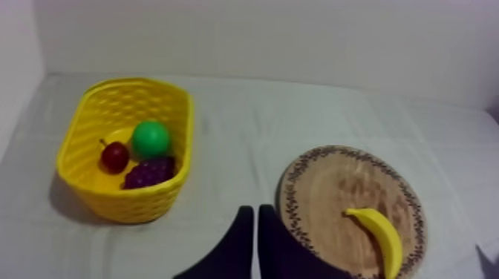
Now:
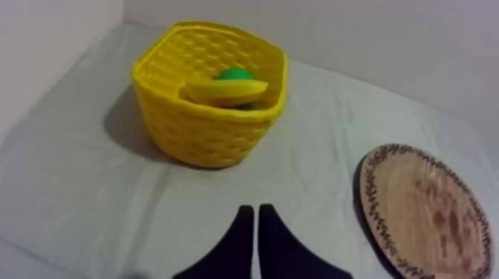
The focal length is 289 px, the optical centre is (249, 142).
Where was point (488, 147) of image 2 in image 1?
[422, 116]
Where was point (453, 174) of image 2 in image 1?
[380, 163]
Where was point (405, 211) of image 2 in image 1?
[329, 218]
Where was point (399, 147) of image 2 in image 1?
[321, 150]
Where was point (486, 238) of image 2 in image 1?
[418, 221]
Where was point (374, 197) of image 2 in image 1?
[295, 212]
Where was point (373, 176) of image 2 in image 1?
[294, 191]
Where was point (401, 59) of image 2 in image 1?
[316, 52]
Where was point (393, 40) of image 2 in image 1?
[305, 36]
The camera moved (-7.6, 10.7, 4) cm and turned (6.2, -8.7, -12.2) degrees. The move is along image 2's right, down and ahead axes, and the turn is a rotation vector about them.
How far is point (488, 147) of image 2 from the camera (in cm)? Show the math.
Same point in image 1: (422, 116)
Lens distortion: too large to triangulate
Depth ≈ 62.7 cm
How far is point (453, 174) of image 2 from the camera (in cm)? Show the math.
Same point in image 1: (380, 163)
Lens distortion: too large to triangulate
Depth ≈ 49.2 cm
